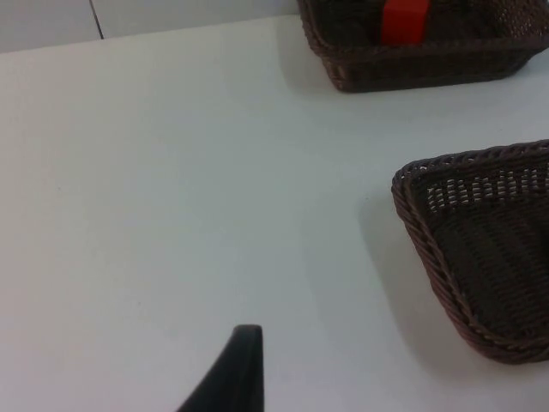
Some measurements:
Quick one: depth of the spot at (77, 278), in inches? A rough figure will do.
19
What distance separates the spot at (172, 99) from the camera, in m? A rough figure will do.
0.64
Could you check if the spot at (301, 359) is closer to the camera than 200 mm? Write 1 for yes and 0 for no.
0
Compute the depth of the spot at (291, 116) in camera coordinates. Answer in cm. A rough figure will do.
61
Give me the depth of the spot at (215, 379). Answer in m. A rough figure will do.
0.09
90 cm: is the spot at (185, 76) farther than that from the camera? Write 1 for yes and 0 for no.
0
